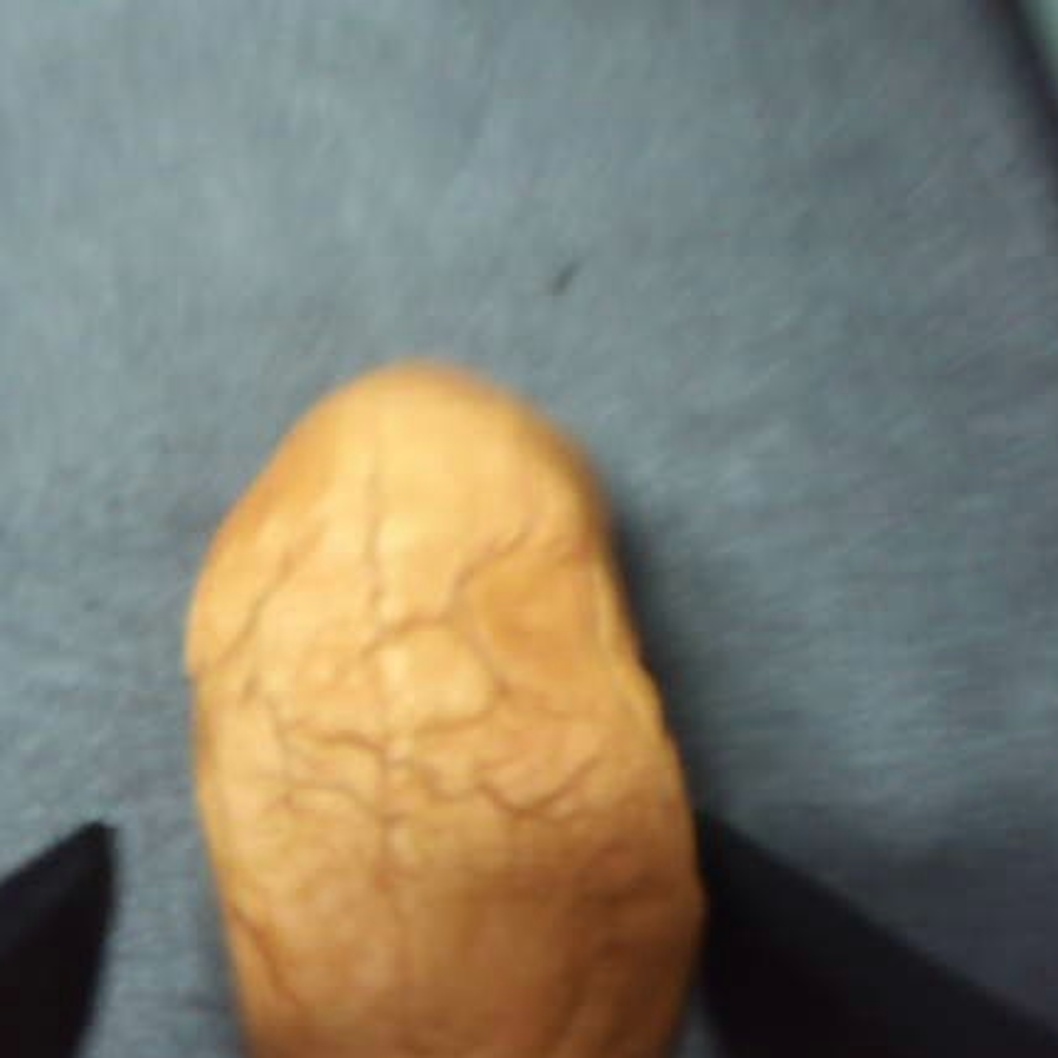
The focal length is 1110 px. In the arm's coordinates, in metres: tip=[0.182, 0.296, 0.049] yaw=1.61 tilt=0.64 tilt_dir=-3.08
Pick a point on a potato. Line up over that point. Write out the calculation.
Potato: pixel (440, 792)
Spot straight below the gripper: (403, 855)
Gap right in the image ≈ 0.003 m
Gap up in the image ≈ 0.005 m
Image right, in the arm's axes = (cos(yaw), sin(yaw)) = (cos(1.61), sin(1.61)) = (-0.039, 0.999)
Image up, in the arm's axes = (-sin(yaw), cos(yaw)) = (-0.999, -0.039)
Move = gap right * image right + gap up * image up = 0.003 * (-0.039, 0.999) + 0.005 * (-0.999, -0.039) = (-0.005, 0.003) m
Target = tip + move = (0.182, 0.296) + (-0.005, 0.003) = (0.177, 0.299) m
Distance to move = sqrt((-0.005)^2 + 0.003^2) = 0.006 m
Lined up already (within 0.02 m)? 0.006 < 0.02, so yes
